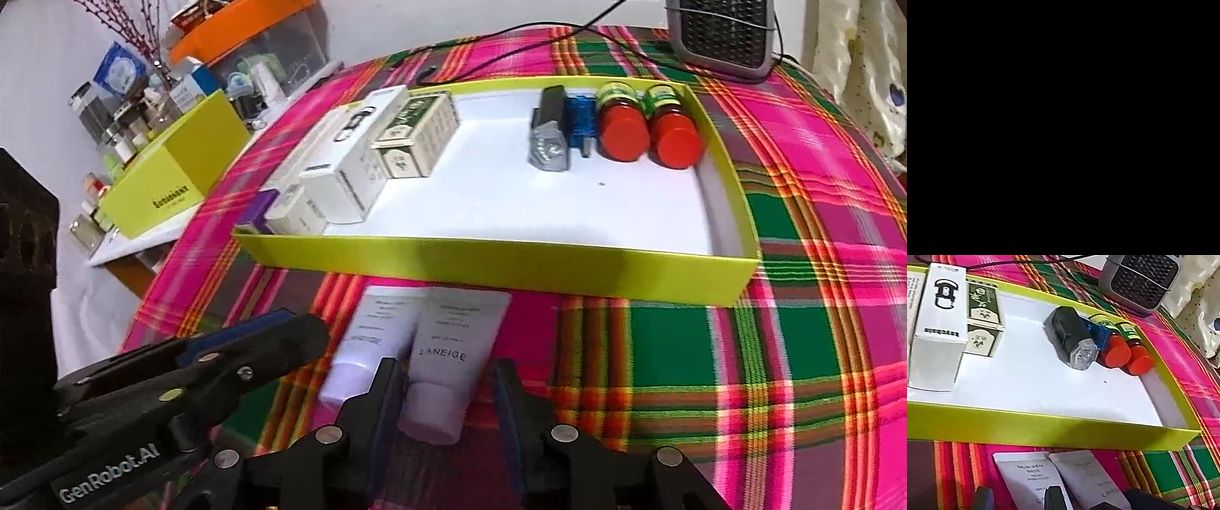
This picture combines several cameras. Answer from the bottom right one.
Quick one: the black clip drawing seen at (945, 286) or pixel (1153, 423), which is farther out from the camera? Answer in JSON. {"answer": "pixel (1153, 423)"}
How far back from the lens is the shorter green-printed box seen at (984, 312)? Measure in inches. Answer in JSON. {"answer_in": 7.5}
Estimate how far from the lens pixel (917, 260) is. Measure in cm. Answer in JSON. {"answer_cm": 28.5}
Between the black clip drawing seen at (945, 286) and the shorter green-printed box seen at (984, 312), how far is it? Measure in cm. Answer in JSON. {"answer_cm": 3.4}
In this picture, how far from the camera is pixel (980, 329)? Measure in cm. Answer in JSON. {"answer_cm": 18.8}
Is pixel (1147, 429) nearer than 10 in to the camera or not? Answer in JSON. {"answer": true}
